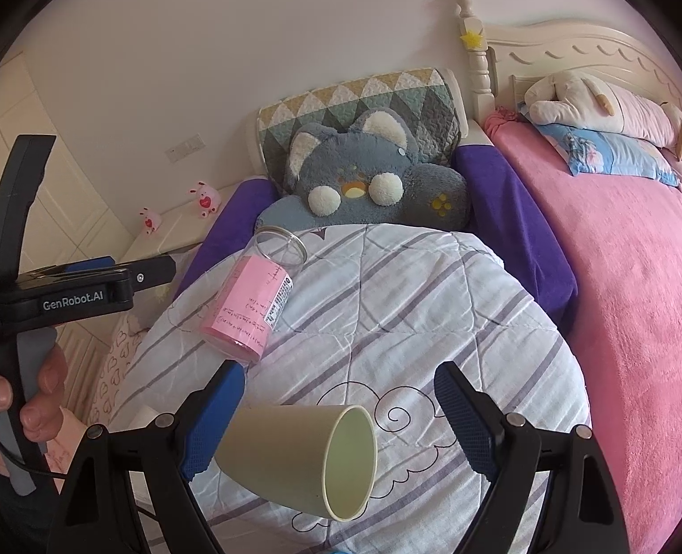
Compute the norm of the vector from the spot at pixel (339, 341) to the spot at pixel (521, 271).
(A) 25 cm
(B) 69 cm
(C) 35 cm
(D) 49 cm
(C)
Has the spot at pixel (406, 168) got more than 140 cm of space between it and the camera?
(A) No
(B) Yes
(A)
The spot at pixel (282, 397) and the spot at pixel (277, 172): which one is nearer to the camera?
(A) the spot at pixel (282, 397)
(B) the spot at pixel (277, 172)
(A)
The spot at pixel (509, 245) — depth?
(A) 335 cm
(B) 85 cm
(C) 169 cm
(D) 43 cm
(D)
